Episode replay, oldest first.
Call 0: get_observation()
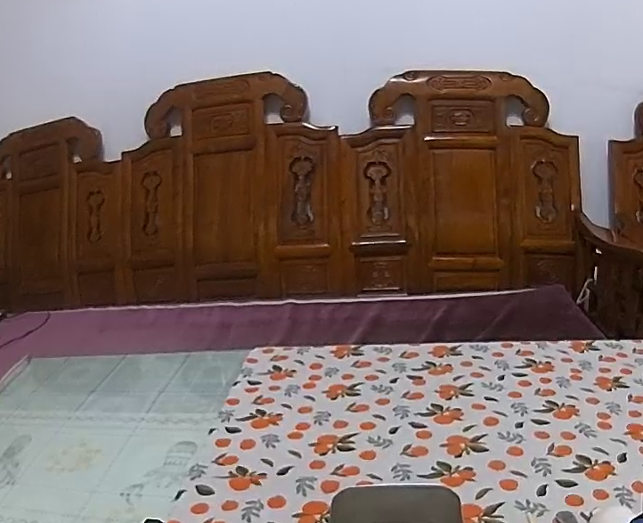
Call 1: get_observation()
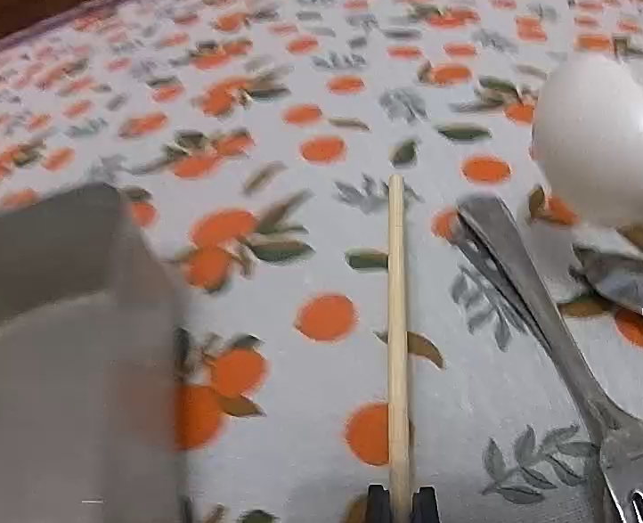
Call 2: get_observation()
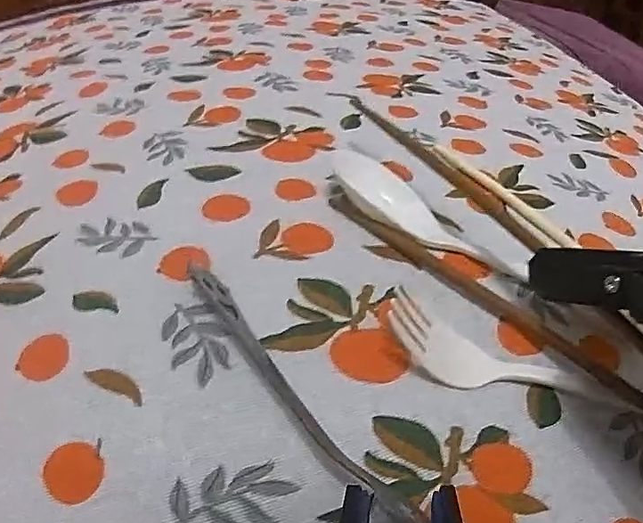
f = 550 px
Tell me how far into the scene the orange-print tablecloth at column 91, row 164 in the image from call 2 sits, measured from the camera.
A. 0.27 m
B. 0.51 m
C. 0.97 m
A
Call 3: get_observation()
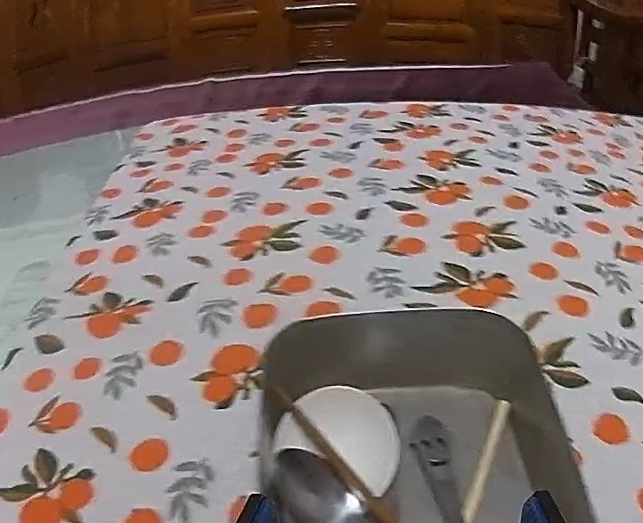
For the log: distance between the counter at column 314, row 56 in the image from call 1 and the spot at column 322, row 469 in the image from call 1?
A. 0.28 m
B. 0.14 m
A
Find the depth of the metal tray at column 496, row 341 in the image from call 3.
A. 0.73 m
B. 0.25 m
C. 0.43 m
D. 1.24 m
B
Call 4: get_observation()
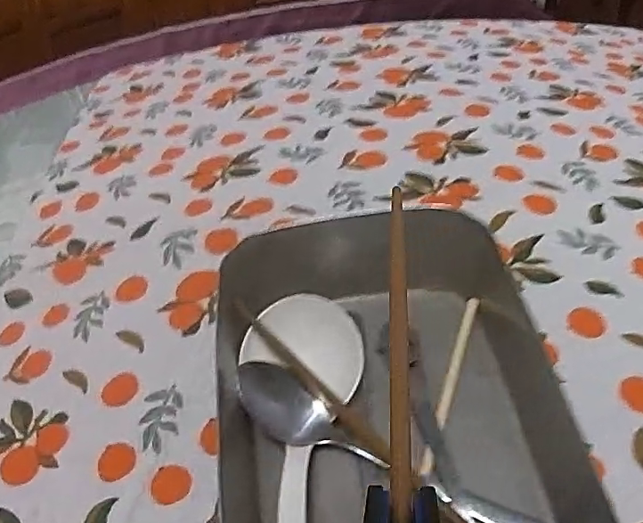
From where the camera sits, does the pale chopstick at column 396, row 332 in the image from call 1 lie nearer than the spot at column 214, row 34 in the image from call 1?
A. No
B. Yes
B
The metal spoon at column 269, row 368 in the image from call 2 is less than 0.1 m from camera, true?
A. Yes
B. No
B
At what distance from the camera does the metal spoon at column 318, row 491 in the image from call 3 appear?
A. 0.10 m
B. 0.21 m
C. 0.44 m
B
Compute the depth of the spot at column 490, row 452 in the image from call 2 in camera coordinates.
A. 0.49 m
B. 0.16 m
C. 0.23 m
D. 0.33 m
B
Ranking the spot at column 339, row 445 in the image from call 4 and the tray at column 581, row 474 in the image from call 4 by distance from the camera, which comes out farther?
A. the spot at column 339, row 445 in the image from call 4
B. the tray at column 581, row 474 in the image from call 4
A
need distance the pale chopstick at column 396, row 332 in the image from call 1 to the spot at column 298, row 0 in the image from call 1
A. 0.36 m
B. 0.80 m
A
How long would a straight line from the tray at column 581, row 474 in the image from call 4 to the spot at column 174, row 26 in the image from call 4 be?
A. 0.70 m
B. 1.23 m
B
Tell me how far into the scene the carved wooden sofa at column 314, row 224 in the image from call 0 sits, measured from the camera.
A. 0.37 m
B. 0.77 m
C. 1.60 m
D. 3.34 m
C
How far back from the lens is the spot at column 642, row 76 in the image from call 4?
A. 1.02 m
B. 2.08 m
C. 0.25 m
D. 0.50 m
D
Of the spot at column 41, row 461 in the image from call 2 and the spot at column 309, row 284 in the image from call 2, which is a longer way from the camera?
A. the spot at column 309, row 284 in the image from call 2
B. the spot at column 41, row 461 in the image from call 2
A
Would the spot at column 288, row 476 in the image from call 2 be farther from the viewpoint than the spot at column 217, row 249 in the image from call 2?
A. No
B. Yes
A
